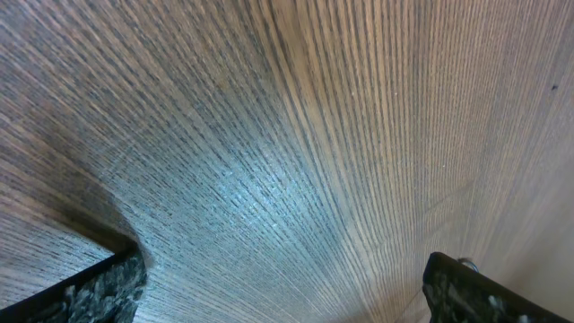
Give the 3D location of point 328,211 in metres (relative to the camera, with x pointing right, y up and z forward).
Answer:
(0.019, -0.023, 0.136)

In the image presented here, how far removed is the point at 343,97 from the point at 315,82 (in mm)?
14

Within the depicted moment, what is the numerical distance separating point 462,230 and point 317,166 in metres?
0.193

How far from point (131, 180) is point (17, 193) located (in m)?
0.025

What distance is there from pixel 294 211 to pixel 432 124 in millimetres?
76

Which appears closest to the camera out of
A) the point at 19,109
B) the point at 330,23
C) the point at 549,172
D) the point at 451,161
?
the point at 19,109

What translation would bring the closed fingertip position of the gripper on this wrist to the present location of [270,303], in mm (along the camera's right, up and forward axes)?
(-9, -45, 66)

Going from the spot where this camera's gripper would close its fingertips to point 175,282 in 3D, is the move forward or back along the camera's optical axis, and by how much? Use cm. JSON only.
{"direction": "forward", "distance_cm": 2.0}

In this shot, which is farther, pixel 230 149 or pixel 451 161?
pixel 451 161

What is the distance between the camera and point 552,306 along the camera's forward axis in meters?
0.684

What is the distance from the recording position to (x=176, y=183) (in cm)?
9.0

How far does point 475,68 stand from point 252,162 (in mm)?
106

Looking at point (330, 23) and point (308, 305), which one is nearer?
point (330, 23)

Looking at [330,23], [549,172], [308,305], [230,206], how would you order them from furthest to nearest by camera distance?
[549,172] > [308,305] > [230,206] > [330,23]

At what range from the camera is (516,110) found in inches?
6.54

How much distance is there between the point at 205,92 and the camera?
78 millimetres

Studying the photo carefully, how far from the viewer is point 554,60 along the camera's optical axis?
0.506 feet

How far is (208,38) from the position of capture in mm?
71

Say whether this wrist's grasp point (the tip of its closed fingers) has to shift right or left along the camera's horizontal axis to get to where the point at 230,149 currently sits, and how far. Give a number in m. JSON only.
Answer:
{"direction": "left", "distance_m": 0.017}

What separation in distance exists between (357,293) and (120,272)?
0.179 m

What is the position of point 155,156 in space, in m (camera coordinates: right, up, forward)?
(-0.037, 0.002, 0.082)

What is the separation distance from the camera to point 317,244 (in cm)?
14.8

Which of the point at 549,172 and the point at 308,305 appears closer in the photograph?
the point at 308,305

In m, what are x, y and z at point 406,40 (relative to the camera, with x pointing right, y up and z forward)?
(0.041, 0.042, 0.100)

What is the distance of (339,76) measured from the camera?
0.095 m

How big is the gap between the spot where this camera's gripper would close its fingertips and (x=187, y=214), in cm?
3.7

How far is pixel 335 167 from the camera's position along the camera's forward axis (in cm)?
12.1
